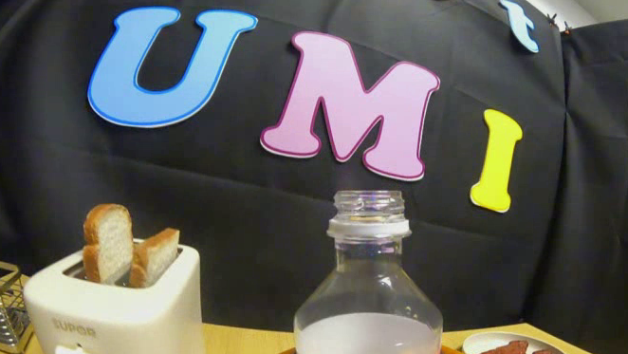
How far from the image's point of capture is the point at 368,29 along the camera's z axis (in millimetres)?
606

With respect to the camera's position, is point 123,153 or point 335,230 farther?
point 123,153

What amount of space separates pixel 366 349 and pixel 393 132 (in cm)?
56.0

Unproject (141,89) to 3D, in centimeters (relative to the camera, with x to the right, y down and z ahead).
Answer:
(-31.1, -18.6, 47.3)

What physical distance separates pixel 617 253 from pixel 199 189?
1.083m

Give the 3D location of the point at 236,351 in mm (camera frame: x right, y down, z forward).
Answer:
(-113, 248, 334)

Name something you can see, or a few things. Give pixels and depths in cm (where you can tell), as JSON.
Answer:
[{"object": "white toaster", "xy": [124, 344]}, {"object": "wooden table", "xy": [233, 348], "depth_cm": 34.0}]

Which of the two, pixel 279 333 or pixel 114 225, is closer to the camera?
pixel 114 225

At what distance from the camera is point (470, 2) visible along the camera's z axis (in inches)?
28.33

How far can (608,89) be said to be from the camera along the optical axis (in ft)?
2.303

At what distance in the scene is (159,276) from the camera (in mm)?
235

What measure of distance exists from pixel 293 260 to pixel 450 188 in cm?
38.3

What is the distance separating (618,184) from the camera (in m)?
0.614

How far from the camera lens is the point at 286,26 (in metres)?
0.554

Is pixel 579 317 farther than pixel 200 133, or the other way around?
pixel 579 317

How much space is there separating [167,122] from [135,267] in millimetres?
349

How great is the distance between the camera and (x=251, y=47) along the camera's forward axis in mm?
533

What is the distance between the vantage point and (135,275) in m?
0.206
